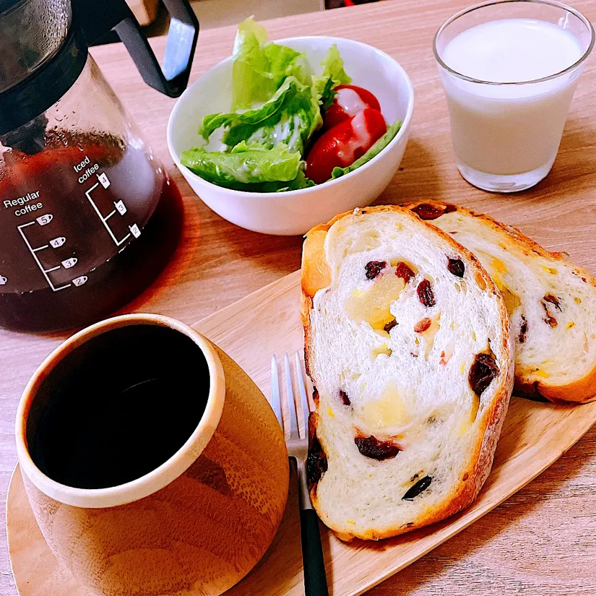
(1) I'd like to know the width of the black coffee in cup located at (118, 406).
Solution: Approximately 2.6 inches
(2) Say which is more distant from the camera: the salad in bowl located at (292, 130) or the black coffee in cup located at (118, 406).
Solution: The salad in bowl
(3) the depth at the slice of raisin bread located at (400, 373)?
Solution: Approximately 14.2 inches
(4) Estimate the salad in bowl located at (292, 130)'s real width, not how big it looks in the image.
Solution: Approximately 4.7 inches
